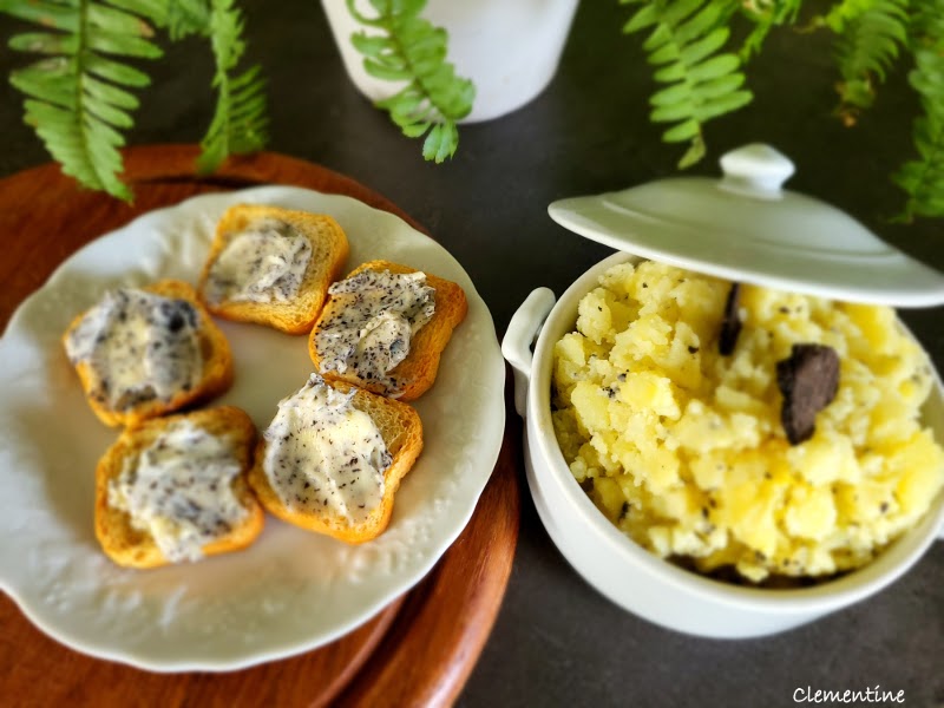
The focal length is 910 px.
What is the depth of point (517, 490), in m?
0.344
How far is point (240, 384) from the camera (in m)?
0.370
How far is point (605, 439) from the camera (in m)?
0.290
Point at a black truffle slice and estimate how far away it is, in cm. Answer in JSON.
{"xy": [806, 387], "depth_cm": 25.8}
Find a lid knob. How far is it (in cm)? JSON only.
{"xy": [755, 170], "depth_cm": 25.8}
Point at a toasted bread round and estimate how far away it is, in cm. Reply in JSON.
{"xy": [399, 448], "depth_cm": 33.0}
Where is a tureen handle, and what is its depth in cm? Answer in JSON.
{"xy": [524, 341], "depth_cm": 32.3}
